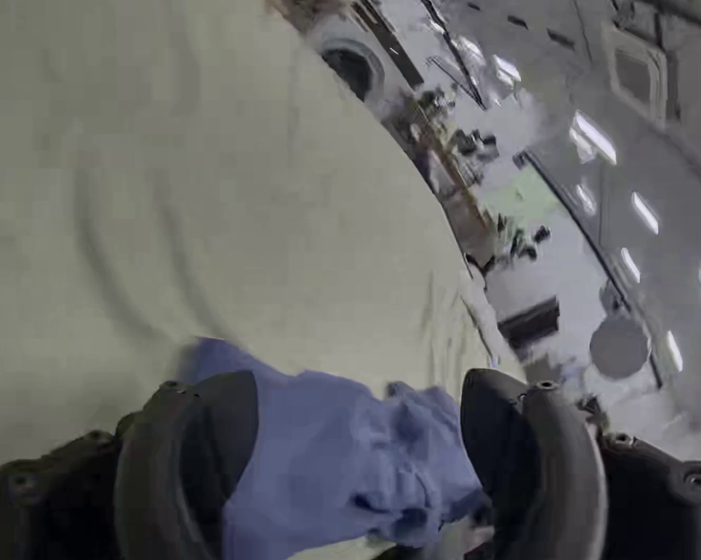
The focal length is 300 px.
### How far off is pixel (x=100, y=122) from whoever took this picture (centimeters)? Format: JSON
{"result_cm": 14.3}

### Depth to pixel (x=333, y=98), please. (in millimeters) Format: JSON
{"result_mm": 672}

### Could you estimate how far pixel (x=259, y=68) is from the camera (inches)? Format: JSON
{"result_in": 15.0}

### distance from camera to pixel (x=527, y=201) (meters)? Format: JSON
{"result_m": 5.096}

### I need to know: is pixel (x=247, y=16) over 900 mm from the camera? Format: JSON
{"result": false}

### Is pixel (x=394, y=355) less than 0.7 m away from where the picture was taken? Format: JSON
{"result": true}

